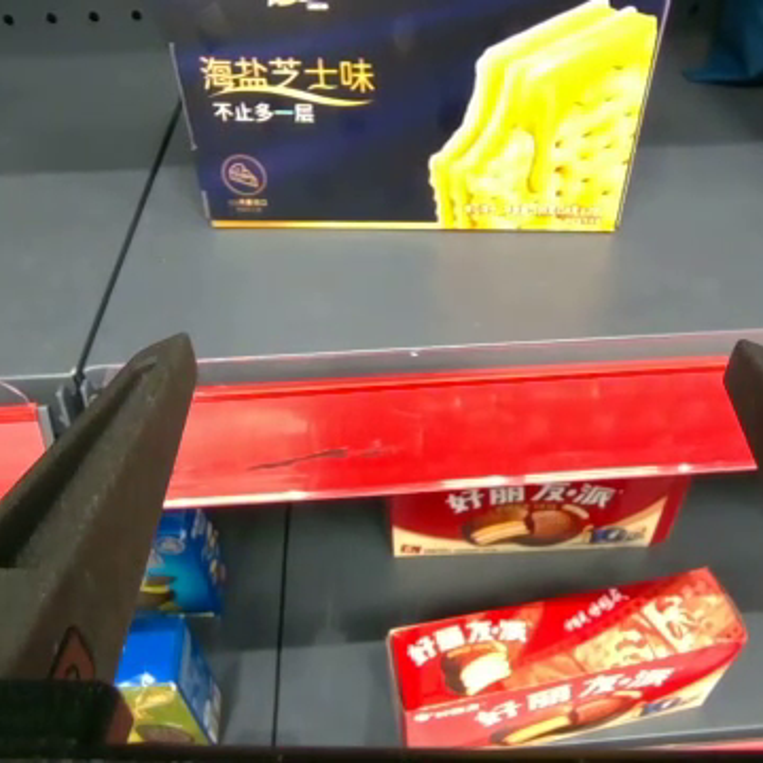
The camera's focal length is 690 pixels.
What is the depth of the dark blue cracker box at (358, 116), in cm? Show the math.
True size ~ 17.2 cm
Opposite edges: (185, 116), (643, 116)
Size in the image = 643 - 185 = 458 px
Depth = focal length * true size / size in the image = 690 * 17.2 / 458 = 25.9 cm
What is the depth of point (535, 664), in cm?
48.2
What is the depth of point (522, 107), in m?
0.255
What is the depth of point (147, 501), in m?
0.102
